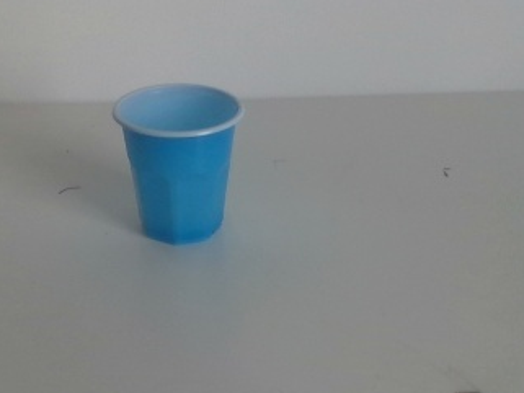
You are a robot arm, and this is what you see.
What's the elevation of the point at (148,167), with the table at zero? Its height is 5.3 centimetres.
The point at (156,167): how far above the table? It's 5.4 centimetres up.
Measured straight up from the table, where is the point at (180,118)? Its height is 6.1 centimetres.
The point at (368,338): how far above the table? Its height is 0.0 centimetres.
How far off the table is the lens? It's 23.4 centimetres up.
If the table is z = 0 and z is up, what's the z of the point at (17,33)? It's 6.2 centimetres up.
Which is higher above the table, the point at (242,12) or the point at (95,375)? The point at (242,12) is higher.
